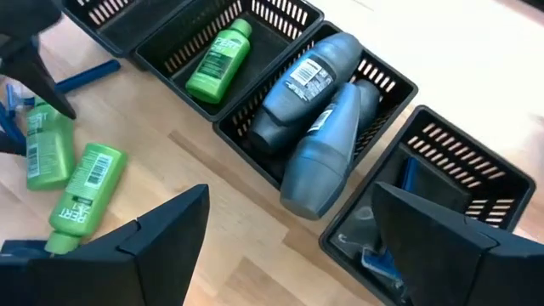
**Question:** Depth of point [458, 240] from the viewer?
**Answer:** 0.065 m

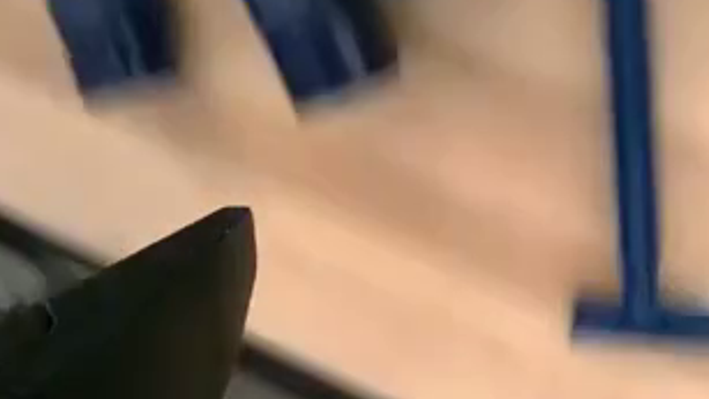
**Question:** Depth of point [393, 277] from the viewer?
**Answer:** 0.250 m

